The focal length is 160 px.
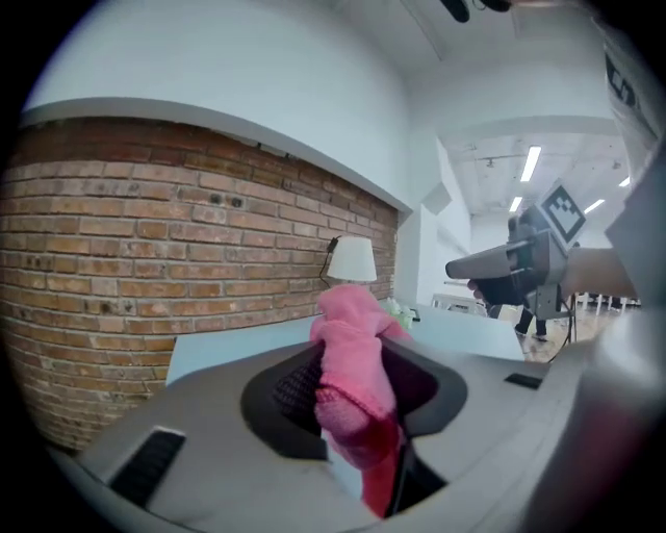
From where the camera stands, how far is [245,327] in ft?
1.61

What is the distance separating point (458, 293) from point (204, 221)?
189.5 cm

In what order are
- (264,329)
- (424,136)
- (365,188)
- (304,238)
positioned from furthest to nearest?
(424,136) → (365,188) → (304,238) → (264,329)

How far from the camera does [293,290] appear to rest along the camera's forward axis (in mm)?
625

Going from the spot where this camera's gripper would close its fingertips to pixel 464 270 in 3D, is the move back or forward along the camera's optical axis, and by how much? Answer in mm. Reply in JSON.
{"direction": "forward", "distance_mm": 49}

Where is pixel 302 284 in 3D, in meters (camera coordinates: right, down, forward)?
(-0.164, 0.097, 0.649)

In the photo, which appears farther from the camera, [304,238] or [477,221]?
[477,221]

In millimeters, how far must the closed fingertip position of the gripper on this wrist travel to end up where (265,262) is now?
518

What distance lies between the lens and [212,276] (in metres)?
0.42

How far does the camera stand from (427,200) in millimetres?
1033

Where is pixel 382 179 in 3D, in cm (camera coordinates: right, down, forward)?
(22.2, -44.3, 77.3)

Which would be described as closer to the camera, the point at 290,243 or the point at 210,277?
the point at 210,277

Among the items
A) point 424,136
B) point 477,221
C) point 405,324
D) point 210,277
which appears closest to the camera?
point 210,277

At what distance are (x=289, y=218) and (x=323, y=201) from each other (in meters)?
0.19

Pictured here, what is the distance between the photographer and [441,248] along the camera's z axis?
2.16 metres

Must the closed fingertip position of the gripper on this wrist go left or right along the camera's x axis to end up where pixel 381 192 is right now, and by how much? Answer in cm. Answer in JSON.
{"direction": "right", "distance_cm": 21.7}

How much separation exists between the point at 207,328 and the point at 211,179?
48.7 cm

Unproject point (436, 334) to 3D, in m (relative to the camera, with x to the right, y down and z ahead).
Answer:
(0.374, 0.286, 0.527)

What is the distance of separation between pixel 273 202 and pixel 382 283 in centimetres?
83.2

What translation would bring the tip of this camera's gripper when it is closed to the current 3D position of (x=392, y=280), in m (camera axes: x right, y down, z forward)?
(0.383, 0.088, 1.037)

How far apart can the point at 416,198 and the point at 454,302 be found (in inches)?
36.63

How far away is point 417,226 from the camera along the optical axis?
103.6 cm

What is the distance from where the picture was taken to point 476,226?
4.36 metres

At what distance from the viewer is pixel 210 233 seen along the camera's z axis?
16.08 inches

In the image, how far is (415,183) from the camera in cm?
102.3

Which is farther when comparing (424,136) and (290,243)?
(424,136)

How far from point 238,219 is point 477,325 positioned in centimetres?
110.0
